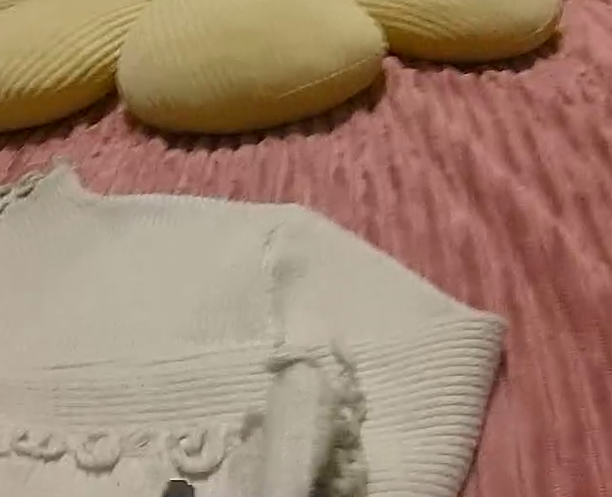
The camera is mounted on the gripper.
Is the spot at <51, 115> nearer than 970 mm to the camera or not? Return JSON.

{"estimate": true}

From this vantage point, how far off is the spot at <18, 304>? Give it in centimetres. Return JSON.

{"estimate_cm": 25.4}

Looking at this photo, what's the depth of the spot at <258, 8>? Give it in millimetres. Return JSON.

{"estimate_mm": 370}

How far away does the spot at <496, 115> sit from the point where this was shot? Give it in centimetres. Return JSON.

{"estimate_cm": 34.4}

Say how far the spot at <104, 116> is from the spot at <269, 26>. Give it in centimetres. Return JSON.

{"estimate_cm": 11.6}

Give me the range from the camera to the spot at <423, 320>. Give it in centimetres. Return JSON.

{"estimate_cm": 22.1}

